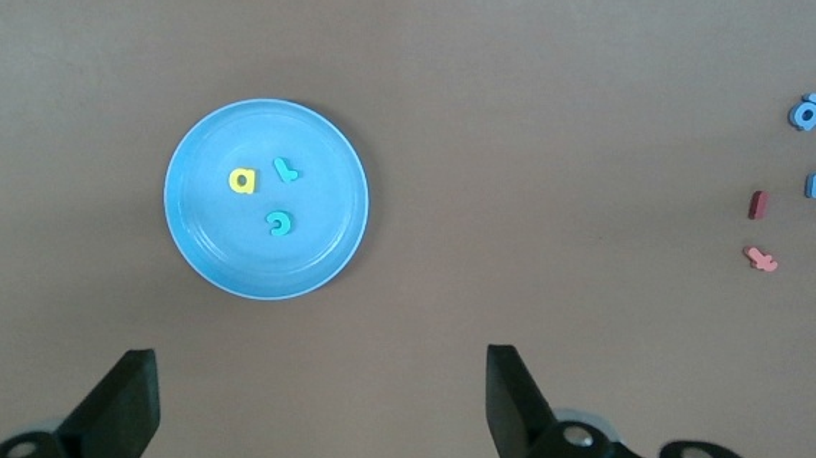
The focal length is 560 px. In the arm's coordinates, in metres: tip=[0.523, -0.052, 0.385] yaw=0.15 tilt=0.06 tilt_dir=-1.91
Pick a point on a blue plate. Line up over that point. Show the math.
Blue plate: at (265, 180)
Spot straight below the gripper: (362, 156)
Offset right in the image ≈ -0.097 m
Offset up in the image ≈ -0.021 m
Image right, in the arm's axes = (cos(yaw), sin(yaw)) = (cos(0.15), sin(0.15)) = (0.989, 0.149)
Image up, in the arm's axes = (-sin(yaw), cos(yaw)) = (-0.149, 0.989)
Move = offset right × image right + offset up × image up = -0.097 × (0.989, 0.149) + (-0.021) × (-0.149, 0.989) = (-0.093, -0.035) m
Goal = tip + move = (0.523, -0.052) + (-0.093, -0.035) = (0.430, -0.087) m
Distance to move = √((-0.093)² + (-0.035)²) = 0.099 m
Lined up before moving (within 0.02 m)? 0.099 ≥ 0.02, so no
